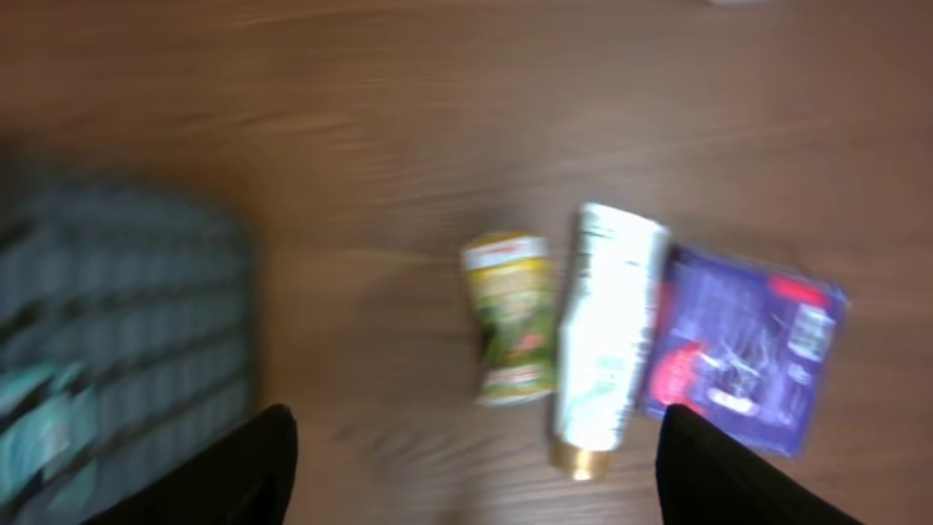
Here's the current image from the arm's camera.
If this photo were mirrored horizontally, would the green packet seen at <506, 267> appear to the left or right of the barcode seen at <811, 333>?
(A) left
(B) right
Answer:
B
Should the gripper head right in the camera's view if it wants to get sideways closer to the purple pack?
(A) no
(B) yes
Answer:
B
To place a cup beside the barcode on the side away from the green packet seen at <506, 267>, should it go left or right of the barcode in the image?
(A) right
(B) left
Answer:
A
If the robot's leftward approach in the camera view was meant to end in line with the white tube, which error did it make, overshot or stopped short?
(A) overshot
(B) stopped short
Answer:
A
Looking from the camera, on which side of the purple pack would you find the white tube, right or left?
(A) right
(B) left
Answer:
B
